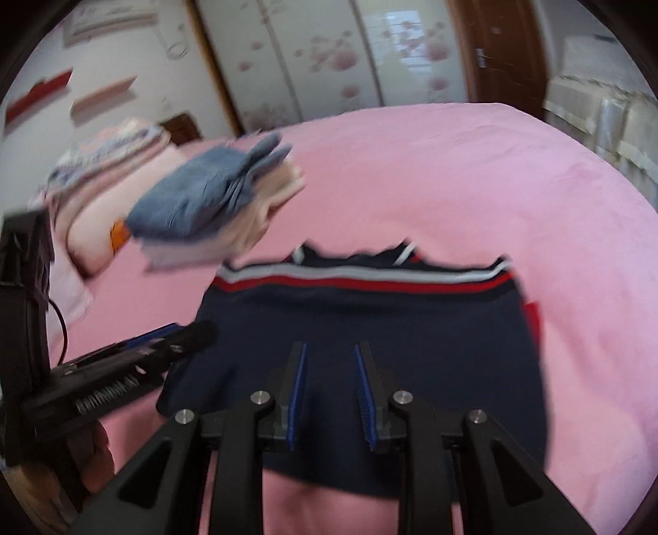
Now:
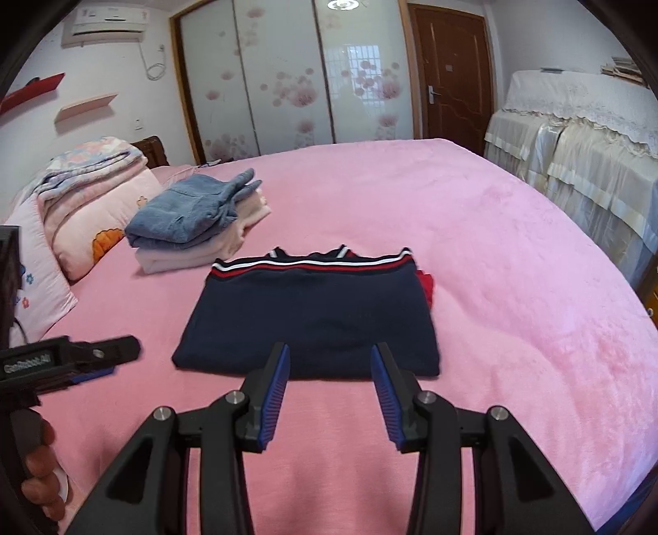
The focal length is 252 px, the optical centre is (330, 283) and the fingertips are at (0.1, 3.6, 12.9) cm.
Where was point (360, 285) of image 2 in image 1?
[430, 315]
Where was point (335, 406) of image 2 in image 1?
out of view
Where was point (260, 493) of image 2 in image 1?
out of view
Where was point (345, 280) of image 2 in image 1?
[407, 304]
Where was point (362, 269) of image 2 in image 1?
[433, 291]
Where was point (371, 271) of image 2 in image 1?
[449, 295]
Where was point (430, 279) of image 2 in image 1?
[537, 310]
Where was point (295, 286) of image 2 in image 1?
[329, 313]
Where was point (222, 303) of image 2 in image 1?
[227, 329]
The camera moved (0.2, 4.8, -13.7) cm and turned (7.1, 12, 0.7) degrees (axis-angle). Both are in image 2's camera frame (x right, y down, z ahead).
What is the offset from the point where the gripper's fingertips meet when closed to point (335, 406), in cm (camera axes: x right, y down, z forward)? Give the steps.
Same point in image 1: out of view, so can't triangulate
Estimated depth ≈ 20.6 cm
Right of the camera ≈ 0.5 cm
Down from the camera ≈ 11.1 cm
From the fingertips = (right, down, depth) - fingertips = (0.5, 11.1, 20.6) - (0.1, 3.6, 12.9) = (0.4, 7.5, 7.7) cm
Between the fingers? no
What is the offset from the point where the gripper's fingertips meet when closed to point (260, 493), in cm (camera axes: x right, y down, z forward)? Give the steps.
Same point in image 1: out of view, so can't triangulate
Estimated depth ≈ 14.5 cm
Right of the camera ≈ -5.6 cm
Down from the camera ≈ 17.1 cm
From the fingertips = (right, down, depth) - fingertips = (-5.6, 17.1, 14.5) - (0.1, 3.6, 12.9) = (-5.7, 13.5, 1.6) cm
Between the fingers? no
